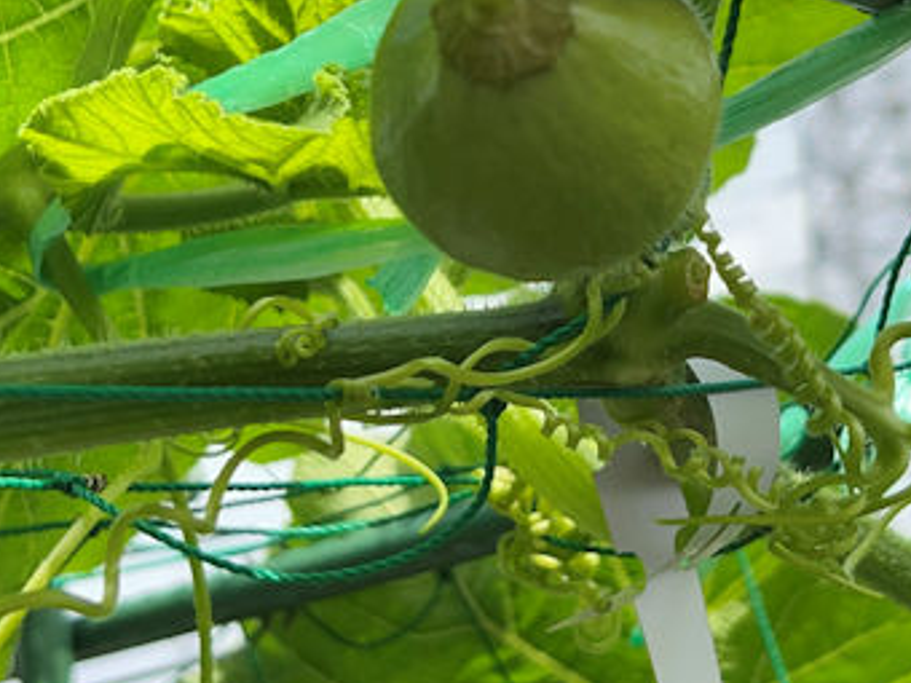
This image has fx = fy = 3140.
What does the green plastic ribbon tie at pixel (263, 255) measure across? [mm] About 13 mm.
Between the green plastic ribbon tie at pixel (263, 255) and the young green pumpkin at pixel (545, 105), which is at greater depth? The green plastic ribbon tie sits farther back.
